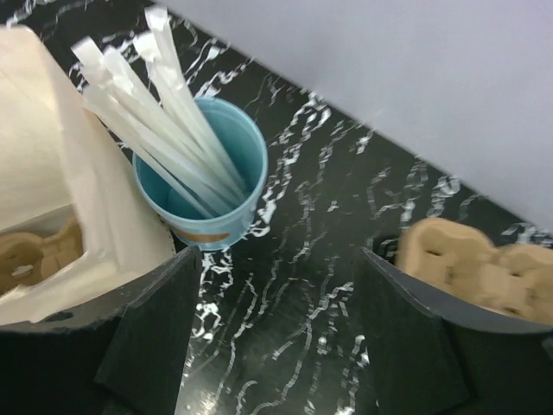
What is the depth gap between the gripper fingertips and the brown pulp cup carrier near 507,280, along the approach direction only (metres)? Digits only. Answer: 0.099
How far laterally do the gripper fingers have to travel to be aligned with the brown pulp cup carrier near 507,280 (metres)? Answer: right: 0.256
